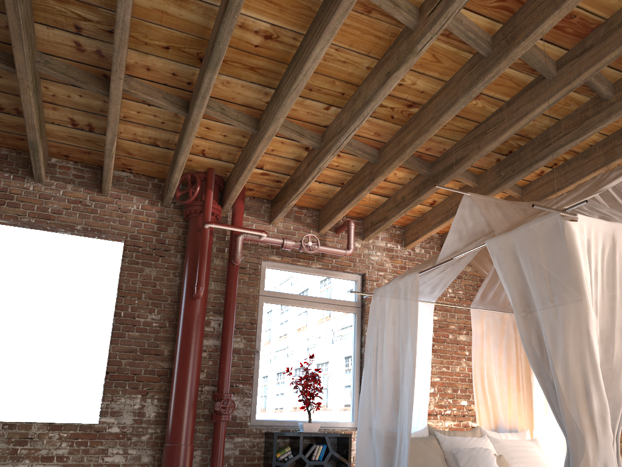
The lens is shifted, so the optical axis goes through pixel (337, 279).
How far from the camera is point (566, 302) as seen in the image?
286cm

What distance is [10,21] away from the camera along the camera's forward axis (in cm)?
322

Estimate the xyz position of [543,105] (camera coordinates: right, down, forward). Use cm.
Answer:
(152, -129, 397)

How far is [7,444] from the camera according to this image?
456cm

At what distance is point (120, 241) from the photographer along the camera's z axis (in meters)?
5.52

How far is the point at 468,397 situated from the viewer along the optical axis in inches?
261

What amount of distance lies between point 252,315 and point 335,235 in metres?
1.42

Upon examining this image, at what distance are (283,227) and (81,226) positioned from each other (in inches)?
81.9

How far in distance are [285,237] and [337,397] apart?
1.90 meters

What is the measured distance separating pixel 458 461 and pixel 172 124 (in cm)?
378

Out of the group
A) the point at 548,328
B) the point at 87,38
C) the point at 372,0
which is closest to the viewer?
the point at 548,328

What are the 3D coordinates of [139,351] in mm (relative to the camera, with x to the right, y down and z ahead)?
(-1911, 687, 5171)

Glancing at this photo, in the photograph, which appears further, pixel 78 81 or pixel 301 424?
pixel 301 424

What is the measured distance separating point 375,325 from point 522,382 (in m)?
1.87

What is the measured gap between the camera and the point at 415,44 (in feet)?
11.2

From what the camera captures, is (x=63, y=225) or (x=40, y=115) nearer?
(x=40, y=115)

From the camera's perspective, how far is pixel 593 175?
496cm

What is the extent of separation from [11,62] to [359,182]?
3043mm

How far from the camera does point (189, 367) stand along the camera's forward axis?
502 cm

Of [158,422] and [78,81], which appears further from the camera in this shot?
[158,422]

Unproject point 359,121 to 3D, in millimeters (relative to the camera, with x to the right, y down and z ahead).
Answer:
(168, -1230, 4174)

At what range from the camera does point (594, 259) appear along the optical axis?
2975mm

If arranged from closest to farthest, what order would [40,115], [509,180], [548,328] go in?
[548,328]
[40,115]
[509,180]
